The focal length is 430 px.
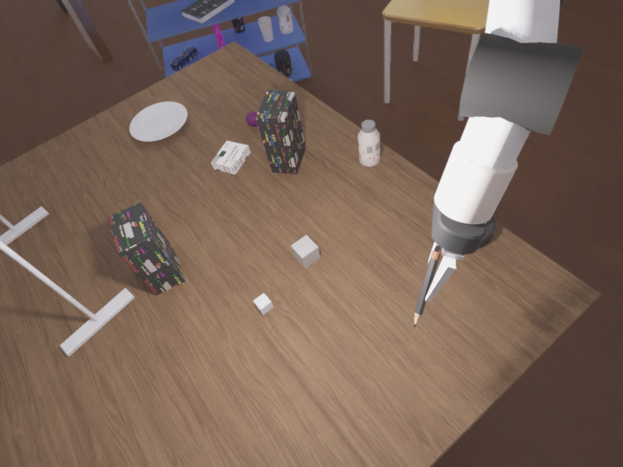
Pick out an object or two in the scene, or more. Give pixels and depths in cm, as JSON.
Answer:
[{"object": "box", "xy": [230, 157], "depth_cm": 107.0}, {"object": "plate", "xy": [158, 121], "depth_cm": 123.1}, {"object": "block", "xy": [305, 251], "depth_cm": 86.2}]

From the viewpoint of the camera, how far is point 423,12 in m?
1.795

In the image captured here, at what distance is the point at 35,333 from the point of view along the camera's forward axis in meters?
0.883

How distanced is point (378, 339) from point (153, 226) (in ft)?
1.584

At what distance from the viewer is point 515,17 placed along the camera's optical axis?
14.03 inches

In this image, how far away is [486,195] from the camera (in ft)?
1.370

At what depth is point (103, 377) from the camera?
80.7 centimetres

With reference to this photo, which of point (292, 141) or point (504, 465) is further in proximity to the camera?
point (504, 465)

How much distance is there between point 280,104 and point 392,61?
66.69 inches

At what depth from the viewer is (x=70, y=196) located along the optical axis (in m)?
1.106

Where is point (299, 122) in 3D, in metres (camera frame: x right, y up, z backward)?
(-0.028, 0.261, -1.013)

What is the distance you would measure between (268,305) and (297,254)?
11.9cm

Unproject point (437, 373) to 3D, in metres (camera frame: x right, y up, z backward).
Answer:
(0.213, -0.238, -0.730)

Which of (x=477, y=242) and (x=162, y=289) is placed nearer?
(x=477, y=242)

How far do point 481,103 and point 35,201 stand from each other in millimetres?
1138

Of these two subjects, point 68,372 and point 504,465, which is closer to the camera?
point 68,372

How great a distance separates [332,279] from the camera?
862 mm

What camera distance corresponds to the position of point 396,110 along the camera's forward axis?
215.3cm
